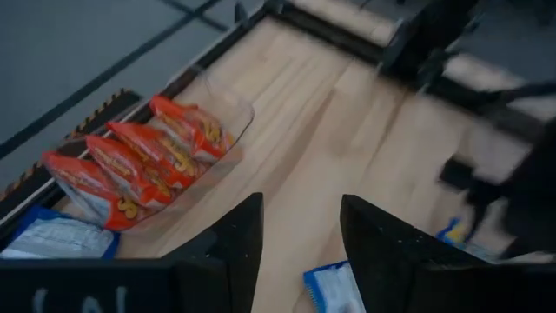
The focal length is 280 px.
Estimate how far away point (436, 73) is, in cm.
62.4
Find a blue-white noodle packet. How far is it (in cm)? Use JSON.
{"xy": [53, 236], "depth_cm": 36.6}
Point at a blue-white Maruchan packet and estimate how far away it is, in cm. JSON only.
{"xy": [328, 281], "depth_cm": 37.6}
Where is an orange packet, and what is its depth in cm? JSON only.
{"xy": [134, 175], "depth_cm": 34.9}
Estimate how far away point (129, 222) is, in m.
0.35
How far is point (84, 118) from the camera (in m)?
1.68
